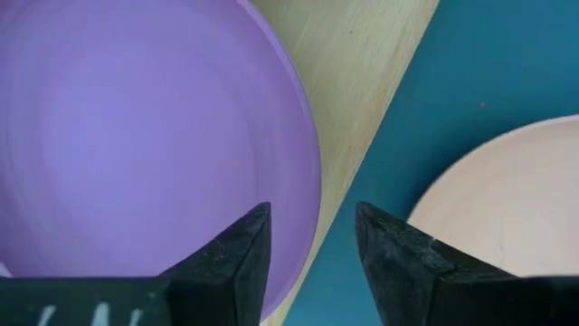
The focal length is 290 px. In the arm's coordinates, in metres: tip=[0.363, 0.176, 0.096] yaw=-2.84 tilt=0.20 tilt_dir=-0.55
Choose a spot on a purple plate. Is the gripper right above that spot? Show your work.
Purple plate: pixel (136, 136)
Where the gripper would land: (323, 181)
Error right in the picture ≈ -0.103 m
Error up in the picture ≈ 0.025 m
Picture right, in the arm's axes = (cos(yaw), sin(yaw)) = (cos(-2.84), sin(-2.84)) = (-0.955, -0.297)
Picture up, in the arm's axes = (-sin(yaw), cos(yaw)) = (0.297, -0.955)
Move = error right * picture right + error up * picture up = -0.103 * (-0.955, -0.297) + 0.025 * (0.297, -0.955) = (0.106, 0.007) m
New position = tip + move = (0.363, 0.176) + (0.106, 0.007) = (0.469, 0.183) m
Distance to move = sqrt(0.106^2 + 0.007^2) = 0.106 m
Lined up (within 0.02 m)? 0.106 >= 0.02, so no
